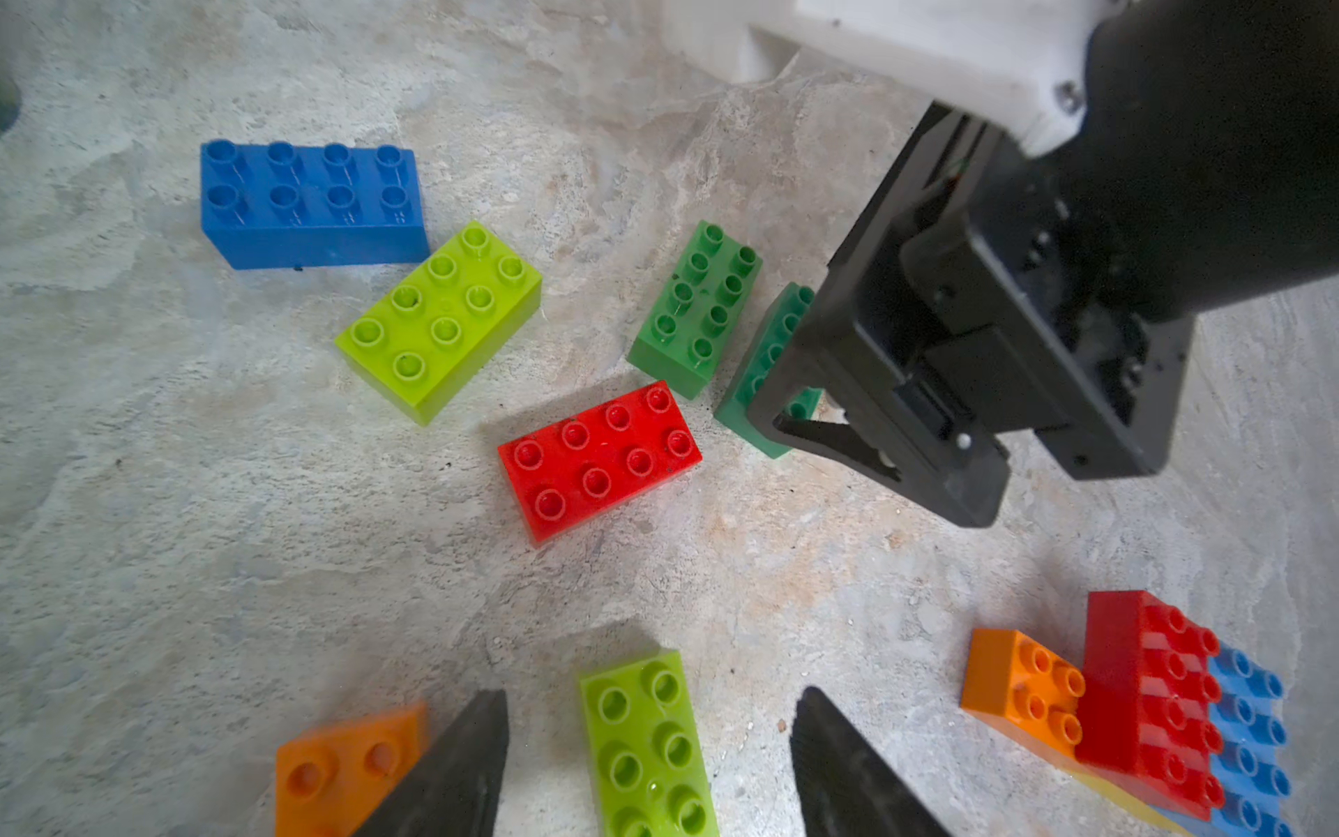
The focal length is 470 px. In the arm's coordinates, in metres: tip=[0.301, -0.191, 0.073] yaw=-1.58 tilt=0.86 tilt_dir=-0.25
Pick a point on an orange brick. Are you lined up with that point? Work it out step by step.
Orange brick: pixel (337, 768)
Spot straight below the gripper: (611, 681)
Offset right in the picture ≈ -0.067 m
Offset up in the picture ≈ -0.017 m
Picture right, in the arm's axes = (cos(yaw), sin(yaw)) = (cos(-1.58), sin(-1.58)) = (-0.009, -1.000)
Picture up, in the arm's axes = (-sin(yaw), cos(yaw)) = (1.000, -0.009)
Move = offset right × picture right + offset up × picture up = -0.067 × (-0.009, -1.000) + (-0.017) × (1.000, -0.009) = (-0.016, 0.067) m
Target = tip + move = (0.301, -0.191) + (-0.016, 0.067) = (0.285, -0.124) m
Length of the move = √((-0.016)² + 0.067²) = 0.069 m
Lined up (within 0.02 m)? 0.069 ≥ 0.02, so no
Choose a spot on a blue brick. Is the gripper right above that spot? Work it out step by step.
Blue brick: pixel (295, 207)
Spot straight below the gripper: (611, 681)
Offset right in the picture ≈ -0.105 m
Offset up in the picture ≈ 0.130 m
Picture right, in the arm's axes = (cos(yaw), sin(yaw)) = (cos(-1.58), sin(-1.58)) = (-0.009, -1.000)
Picture up, in the arm's axes = (-sin(yaw), cos(yaw)) = (1.000, -0.009)
Move = offset right × picture right + offset up × picture up = -0.105 × (-0.009, -1.000) + 0.130 × (1.000, -0.009) = (0.131, 0.104) m
Target = tip + move = (0.301, -0.191) + (0.131, 0.104) = (0.432, -0.087) m
Length of the move = √(0.131² + 0.104²) = 0.167 m
Lined up (within 0.02 m)? 0.167 ≥ 0.02, so no
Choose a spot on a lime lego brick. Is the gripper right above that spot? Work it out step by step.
Lime lego brick: pixel (425, 338)
Spot straight below the gripper: (611, 681)
Offset right in the picture ≈ -0.063 m
Offset up in the picture ≈ 0.094 m
Picture right, in the arm's axes = (cos(yaw), sin(yaw)) = (cos(-1.58), sin(-1.58)) = (-0.009, -1.000)
Picture up, in the arm's axes = (-sin(yaw), cos(yaw)) = (1.000, -0.009)
Move = offset right × picture right + offset up × picture up = -0.063 × (-0.009, -1.000) + 0.094 × (1.000, -0.009) = (0.095, 0.062) m
Target = tip + move = (0.301, -0.191) + (0.095, 0.062) = (0.396, -0.129) m
Length of the move = √(0.095² + 0.062²) = 0.113 m
Lined up (within 0.02 m)? 0.113 ≥ 0.02, so no
